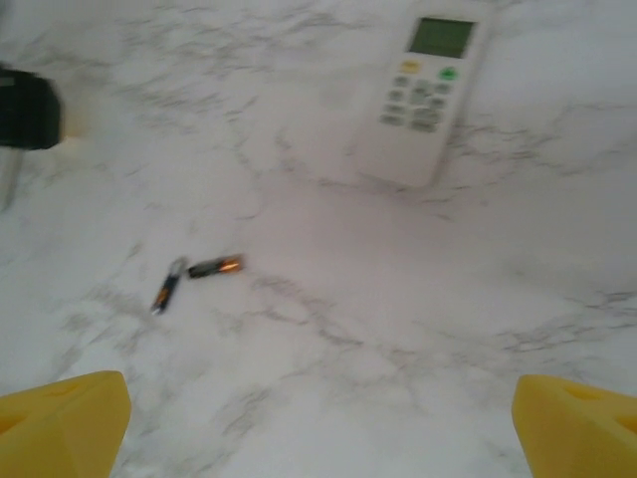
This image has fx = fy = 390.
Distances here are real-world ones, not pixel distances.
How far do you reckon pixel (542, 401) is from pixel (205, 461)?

Just about 248 mm.

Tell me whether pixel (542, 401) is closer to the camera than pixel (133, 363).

Yes

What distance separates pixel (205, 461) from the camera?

About 263 mm.

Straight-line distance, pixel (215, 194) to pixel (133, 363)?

The distance is about 145 mm.

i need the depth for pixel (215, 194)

About 308 mm.

